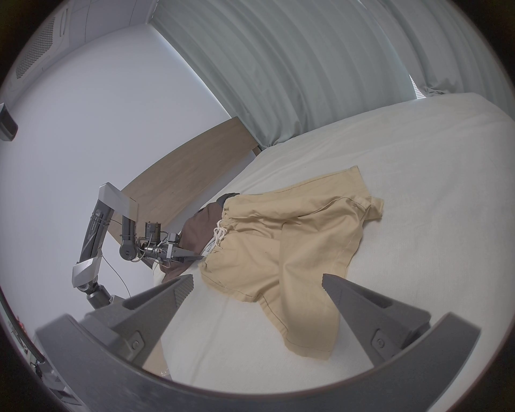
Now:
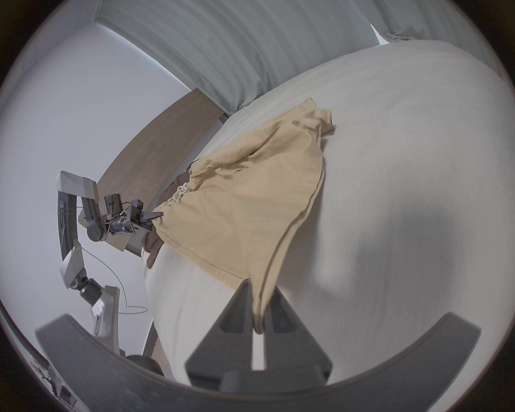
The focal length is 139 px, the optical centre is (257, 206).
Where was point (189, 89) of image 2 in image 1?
[229, 116]
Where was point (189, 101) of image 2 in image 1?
[228, 128]
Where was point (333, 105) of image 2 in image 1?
[380, 184]
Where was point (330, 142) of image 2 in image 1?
[376, 235]
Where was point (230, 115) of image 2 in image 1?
[263, 148]
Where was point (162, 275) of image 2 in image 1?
[181, 307]
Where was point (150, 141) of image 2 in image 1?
[185, 159]
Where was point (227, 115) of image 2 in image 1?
[261, 148]
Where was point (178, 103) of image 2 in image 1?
[217, 128]
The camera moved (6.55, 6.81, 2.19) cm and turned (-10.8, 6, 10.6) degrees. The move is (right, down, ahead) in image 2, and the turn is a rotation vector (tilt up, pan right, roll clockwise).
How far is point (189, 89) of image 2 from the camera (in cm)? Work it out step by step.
Same point in image 1: (229, 116)
Lens distortion: too large to triangulate
Estimated depth ≈ 106.5 cm
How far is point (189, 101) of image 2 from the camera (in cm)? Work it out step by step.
Same point in image 1: (228, 128)
Lens distortion: too large to triangulate
Estimated depth ≈ 101.1 cm
